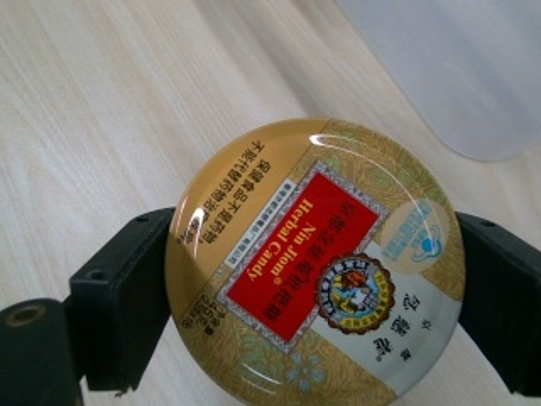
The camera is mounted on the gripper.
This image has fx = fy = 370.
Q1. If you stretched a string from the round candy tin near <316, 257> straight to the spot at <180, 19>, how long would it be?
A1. 16.4 cm

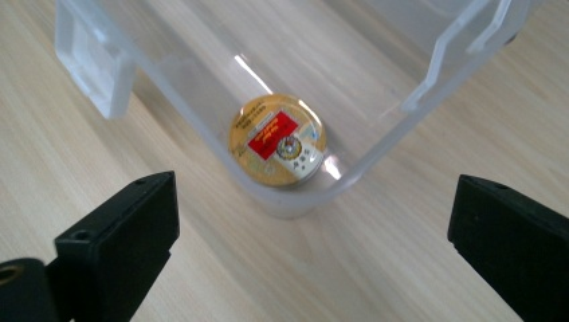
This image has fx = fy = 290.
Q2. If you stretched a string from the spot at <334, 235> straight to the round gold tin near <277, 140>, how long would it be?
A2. 8.2 cm

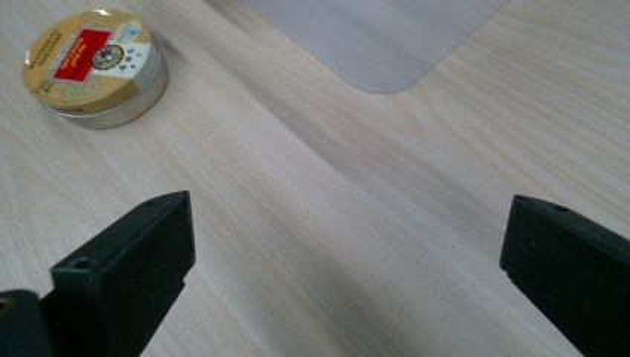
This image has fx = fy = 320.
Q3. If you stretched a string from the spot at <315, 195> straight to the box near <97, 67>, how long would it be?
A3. 13.7 cm

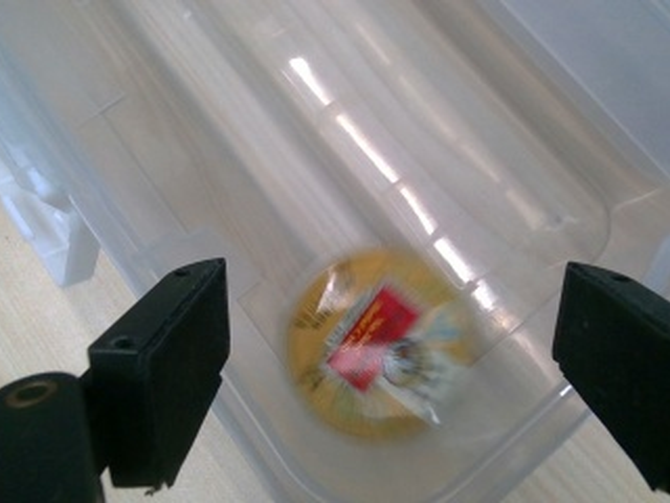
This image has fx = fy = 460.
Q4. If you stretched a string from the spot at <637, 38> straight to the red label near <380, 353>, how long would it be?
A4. 22.4 cm

